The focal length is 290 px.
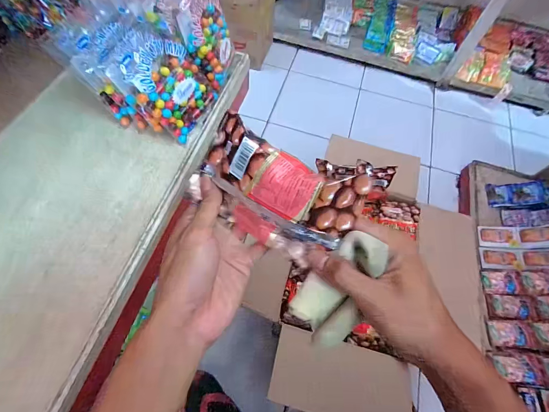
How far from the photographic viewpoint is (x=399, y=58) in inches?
45.75

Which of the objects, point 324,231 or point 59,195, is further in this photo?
point 59,195

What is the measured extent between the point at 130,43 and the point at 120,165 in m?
0.136

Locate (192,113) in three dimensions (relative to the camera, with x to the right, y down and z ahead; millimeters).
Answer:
(-103, -117, 366)

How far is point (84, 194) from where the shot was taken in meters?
0.330

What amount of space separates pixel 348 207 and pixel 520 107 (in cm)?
135.9

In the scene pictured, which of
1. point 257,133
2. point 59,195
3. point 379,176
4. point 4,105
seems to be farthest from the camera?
point 257,133

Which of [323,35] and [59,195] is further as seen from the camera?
[323,35]

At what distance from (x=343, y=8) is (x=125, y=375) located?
1488mm

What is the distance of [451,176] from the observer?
100.5 centimetres

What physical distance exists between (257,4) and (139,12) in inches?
31.71

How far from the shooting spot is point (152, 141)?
0.369 m

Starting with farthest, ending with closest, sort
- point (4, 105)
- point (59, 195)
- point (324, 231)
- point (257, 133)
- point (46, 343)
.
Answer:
point (257, 133) > point (4, 105) > point (59, 195) > point (46, 343) > point (324, 231)

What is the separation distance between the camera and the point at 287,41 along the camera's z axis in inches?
47.76

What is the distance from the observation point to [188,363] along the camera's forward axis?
214 millimetres

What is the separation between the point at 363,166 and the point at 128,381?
1.951ft

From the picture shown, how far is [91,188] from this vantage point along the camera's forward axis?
0.334 meters

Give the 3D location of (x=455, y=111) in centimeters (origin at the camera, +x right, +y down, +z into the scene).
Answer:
(74.3, -38.8, 119.2)

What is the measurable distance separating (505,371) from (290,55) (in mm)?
1221

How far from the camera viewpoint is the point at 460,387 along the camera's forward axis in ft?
0.703

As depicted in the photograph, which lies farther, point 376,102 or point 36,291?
point 376,102

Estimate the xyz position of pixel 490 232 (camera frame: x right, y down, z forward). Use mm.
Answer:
(590, 74, 794)

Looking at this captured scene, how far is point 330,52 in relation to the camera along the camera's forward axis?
1.209 metres
